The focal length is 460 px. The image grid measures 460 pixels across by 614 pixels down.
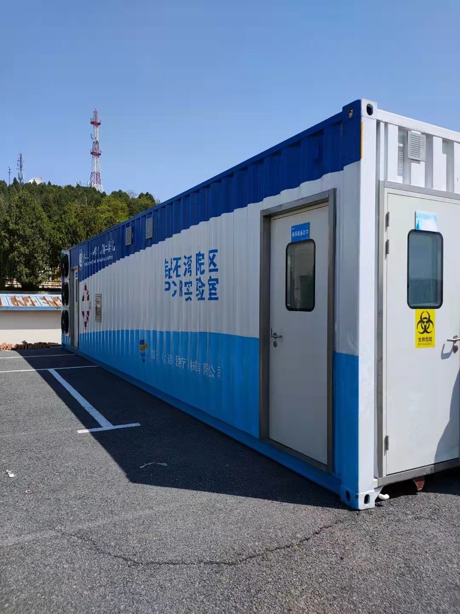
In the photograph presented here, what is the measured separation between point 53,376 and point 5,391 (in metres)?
1.44

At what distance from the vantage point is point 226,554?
9.07ft

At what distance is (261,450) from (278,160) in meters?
2.84

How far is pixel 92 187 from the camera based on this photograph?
5941cm

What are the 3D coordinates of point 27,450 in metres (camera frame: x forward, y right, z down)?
(4.73, -2.11, 1.49)

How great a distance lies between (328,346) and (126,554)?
2.06 meters

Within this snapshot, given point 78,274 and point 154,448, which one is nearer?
point 154,448

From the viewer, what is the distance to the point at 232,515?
328cm

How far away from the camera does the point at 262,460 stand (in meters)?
4.36

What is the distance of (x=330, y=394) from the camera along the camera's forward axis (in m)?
3.63

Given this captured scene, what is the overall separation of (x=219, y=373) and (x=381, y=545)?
289 centimetres

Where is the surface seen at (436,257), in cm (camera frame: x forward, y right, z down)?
(373, 169, -41)

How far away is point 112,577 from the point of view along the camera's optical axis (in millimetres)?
2545

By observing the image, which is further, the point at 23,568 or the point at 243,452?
the point at 243,452

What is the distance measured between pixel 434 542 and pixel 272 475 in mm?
1423

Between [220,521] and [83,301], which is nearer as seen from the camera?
[220,521]

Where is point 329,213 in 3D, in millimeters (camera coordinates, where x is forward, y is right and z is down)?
(3643, 793, -750)

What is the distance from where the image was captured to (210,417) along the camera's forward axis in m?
5.66

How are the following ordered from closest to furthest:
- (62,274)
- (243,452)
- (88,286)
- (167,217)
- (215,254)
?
(243,452)
(215,254)
(167,217)
(88,286)
(62,274)

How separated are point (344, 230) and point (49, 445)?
12.3 feet

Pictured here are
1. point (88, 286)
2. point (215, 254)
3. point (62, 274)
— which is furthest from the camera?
point (62, 274)

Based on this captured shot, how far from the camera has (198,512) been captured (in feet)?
10.9

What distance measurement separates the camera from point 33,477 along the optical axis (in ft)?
13.1
